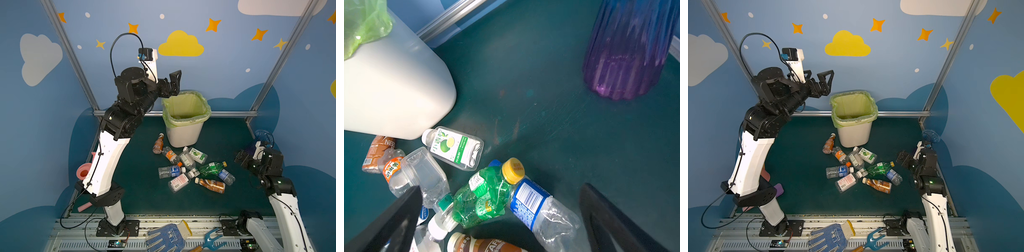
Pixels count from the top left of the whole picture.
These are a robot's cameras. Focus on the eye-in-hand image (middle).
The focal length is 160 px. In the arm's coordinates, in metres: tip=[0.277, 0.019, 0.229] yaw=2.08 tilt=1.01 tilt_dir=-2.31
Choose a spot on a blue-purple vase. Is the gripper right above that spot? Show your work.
Blue-purple vase: pixel (630, 44)
Spot straight below the gripper: (552, 189)
Gap right in the image ≈ 0.124 m
Gap up in the image ≈ 0.134 m
Image right, in the arm's axes = (cos(yaw), sin(yaw)) = (cos(2.08), sin(2.08)) = (-0.487, 0.873)
Image up, in the arm's axes = (-sin(yaw), cos(yaw)) = (-0.873, -0.487)
Move = gap right × image right + gap up × image up = 0.124 × (-0.487, 0.873) + 0.134 × (-0.873, -0.487) = (-0.177, 0.043) m
Target = tip + move = (0.277, 0.019) + (-0.177, 0.043) = (0.100, 0.062) m
Distance to move = √((-0.177)² + 0.043²) = 0.182 m
Lined up (within 0.02 m)? 0.182 ≥ 0.02, so no
